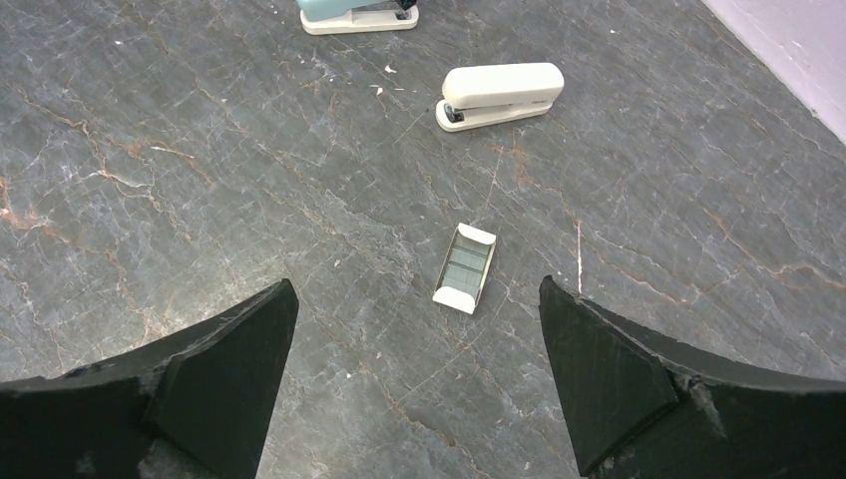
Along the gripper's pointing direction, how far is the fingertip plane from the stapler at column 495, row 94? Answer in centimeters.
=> Along the gripper's pointing direction, the stapler at column 495, row 94 lies ahead of the fingertips by 21.6 centimeters.
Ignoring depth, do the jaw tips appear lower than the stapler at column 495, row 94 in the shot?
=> Yes.
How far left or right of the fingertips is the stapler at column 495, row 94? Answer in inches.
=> Seen from the wrist camera, the stapler at column 495, row 94 is offset from the fingertips by 2.3 inches to the right.
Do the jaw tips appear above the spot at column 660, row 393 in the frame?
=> Yes.
